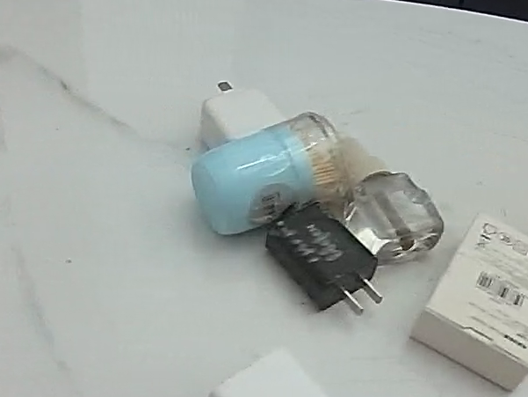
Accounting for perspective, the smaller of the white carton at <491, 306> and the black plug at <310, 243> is the black plug.
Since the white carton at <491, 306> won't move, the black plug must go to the right in the image to meet it.
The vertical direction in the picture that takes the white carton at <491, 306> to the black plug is up.
